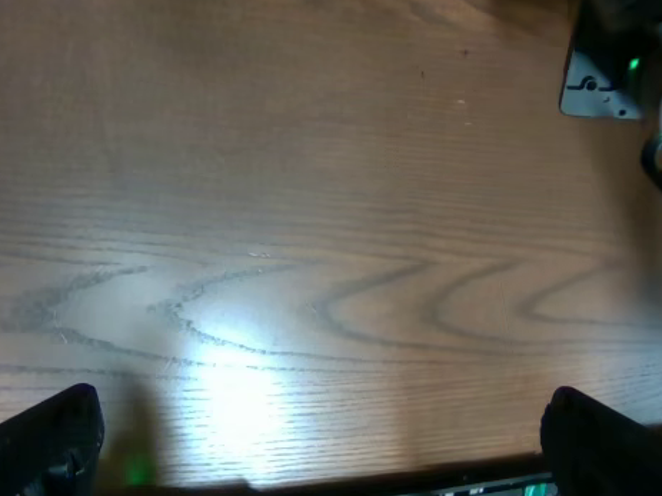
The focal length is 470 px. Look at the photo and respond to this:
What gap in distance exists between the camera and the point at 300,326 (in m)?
0.370

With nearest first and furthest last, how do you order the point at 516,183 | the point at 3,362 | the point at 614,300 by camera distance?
the point at 3,362 < the point at 516,183 < the point at 614,300

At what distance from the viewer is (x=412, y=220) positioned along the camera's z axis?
374mm

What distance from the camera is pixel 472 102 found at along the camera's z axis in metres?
0.364

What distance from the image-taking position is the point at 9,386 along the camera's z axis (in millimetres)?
322

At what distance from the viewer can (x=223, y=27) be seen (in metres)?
0.305

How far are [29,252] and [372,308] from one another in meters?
0.253

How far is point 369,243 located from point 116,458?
0.259 meters

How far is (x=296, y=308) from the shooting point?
0.365 m

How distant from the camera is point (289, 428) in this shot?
38.9 cm

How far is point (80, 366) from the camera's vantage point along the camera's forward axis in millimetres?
332

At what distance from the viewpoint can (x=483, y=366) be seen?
0.427 meters

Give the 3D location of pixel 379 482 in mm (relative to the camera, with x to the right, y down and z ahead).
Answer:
(44, 216, 426)

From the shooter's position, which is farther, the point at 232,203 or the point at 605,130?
the point at 605,130

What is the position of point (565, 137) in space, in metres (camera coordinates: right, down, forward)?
(0.197, -0.093, 0.393)

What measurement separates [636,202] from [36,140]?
490 millimetres

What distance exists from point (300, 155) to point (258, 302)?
0.380ft

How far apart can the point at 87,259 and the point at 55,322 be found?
52 millimetres

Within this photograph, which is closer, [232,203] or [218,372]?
[232,203]

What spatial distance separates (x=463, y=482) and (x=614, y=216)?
0.283 metres

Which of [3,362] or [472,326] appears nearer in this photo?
[3,362]

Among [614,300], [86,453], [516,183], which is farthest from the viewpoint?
[614,300]

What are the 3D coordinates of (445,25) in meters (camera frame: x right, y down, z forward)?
(0.084, -0.165, 0.344)
